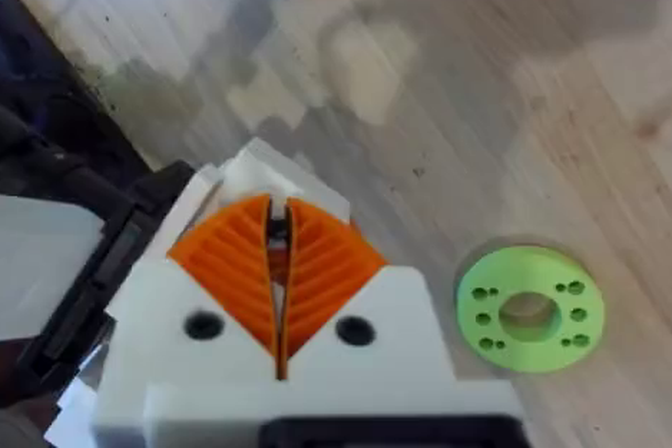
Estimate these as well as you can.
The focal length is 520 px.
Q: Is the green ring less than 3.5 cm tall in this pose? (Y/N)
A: Y
